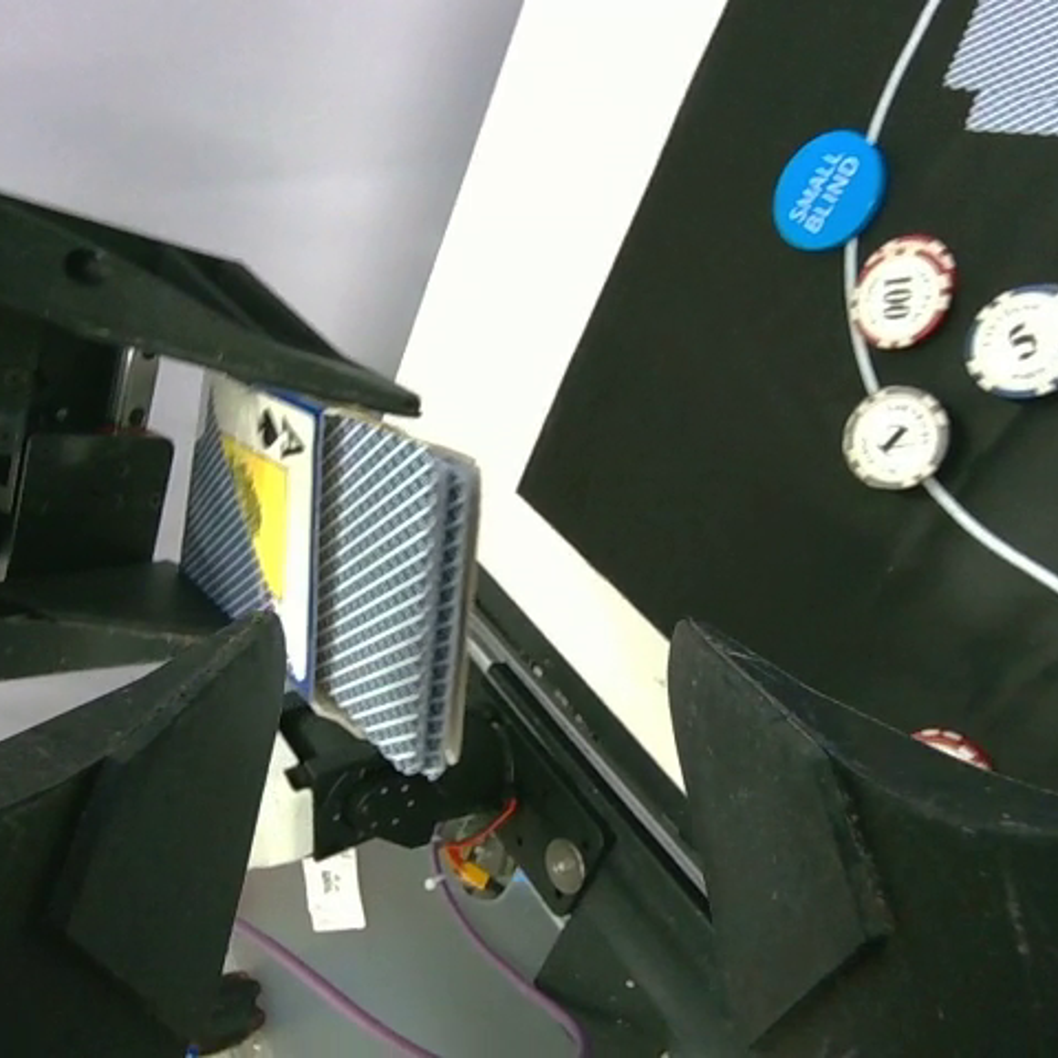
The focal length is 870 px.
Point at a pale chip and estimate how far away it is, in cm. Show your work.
Position in the image: (895, 437)
Edges: (843, 438), (948, 438)
Apparent size = 948 - 843 = 105 px
Real size: about 4.0 cm
Distance = focal length * real size / apparent size = 870 * 4.0 / 105 = 33.1 cm
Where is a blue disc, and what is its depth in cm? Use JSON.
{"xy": [827, 188], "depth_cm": 37.4}
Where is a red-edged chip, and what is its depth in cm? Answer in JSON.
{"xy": [904, 292], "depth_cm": 34.6}
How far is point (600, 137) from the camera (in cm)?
48.8
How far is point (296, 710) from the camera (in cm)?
45.9
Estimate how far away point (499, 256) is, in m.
0.558
